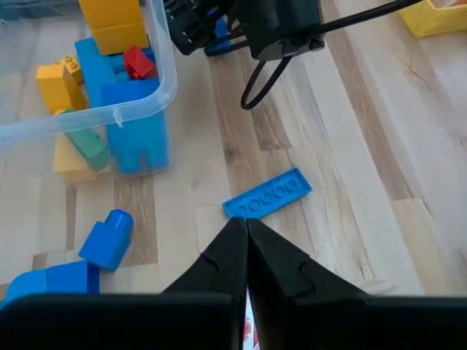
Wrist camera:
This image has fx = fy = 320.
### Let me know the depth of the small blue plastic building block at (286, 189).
~35.3 cm.

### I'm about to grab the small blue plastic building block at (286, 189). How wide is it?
~3.2 cm.

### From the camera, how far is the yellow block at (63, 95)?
~36.6 cm.

